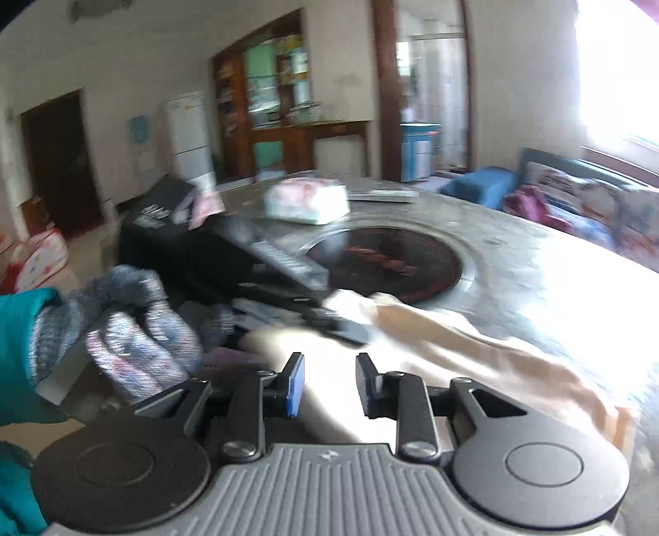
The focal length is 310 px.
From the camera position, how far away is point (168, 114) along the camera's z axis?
3.170 meters

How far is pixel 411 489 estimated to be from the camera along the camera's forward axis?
1.68 inches

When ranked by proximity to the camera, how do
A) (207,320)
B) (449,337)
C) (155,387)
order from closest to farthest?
1. (155,387)
2. (207,320)
3. (449,337)

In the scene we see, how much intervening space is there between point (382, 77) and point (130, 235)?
8.372ft

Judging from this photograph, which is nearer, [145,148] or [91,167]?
[91,167]

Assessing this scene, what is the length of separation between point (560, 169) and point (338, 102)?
78.14 inches

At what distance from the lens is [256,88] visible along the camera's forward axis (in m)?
3.580

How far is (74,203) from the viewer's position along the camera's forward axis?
2946 mm

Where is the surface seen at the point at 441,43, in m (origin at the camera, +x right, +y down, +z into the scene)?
(1.525, -3.316, 2.992)

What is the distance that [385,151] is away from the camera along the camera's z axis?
2437mm

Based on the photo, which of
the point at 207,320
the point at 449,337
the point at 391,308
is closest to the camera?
the point at 207,320

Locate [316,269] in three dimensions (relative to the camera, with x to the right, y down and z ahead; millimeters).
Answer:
(-9, -11, 201)

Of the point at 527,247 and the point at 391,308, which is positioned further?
the point at 527,247

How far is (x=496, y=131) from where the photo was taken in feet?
5.368

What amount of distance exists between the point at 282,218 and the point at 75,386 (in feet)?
1.461

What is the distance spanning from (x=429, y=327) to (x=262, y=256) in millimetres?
151

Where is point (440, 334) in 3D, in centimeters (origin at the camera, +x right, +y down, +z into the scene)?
(9.3, 4.0, 24.2)

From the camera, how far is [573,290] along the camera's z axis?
12.46 inches

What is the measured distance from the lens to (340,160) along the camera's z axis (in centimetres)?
274.0

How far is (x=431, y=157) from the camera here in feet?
11.192

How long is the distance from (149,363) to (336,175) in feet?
2.744

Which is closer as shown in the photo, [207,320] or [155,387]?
[155,387]

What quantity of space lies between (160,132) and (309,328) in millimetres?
4589
